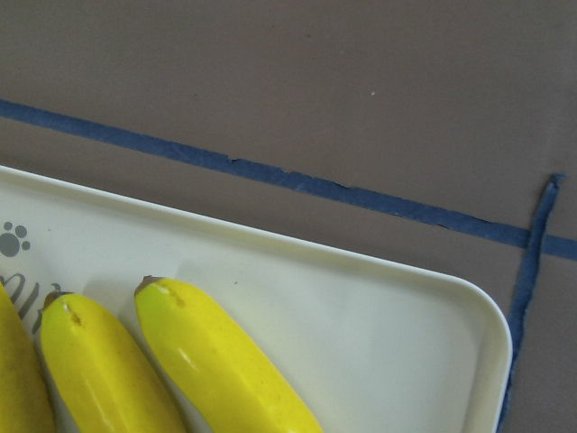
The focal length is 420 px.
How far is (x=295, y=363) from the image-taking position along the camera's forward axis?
21.6 centimetres

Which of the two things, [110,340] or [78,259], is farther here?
[78,259]

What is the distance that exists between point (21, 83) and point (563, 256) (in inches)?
12.43

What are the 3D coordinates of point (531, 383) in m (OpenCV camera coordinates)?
(0.120, 0.082, 0.207)

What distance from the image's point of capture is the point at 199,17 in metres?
0.242

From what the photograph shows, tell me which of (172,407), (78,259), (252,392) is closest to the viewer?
(252,392)

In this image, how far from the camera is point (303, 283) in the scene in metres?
0.219

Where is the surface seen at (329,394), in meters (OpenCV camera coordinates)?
(0.021, 0.089, 0.212)

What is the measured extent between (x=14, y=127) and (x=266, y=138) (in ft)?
0.488

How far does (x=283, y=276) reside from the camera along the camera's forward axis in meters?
0.220

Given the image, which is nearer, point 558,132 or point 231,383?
point 231,383

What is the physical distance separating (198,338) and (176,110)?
0.416 ft

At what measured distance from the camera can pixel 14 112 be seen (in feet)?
0.805

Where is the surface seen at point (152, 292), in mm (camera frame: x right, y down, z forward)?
(-65, 35, 200)

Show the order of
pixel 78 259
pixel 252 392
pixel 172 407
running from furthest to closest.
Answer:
pixel 78 259 → pixel 172 407 → pixel 252 392

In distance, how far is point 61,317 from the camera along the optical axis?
199 mm

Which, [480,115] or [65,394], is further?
[480,115]

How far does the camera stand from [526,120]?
0.724 ft

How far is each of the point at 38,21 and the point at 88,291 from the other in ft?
0.543

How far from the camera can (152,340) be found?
19.8 centimetres

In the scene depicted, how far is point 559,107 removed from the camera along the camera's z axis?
8.65 inches

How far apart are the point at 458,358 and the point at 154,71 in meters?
0.225
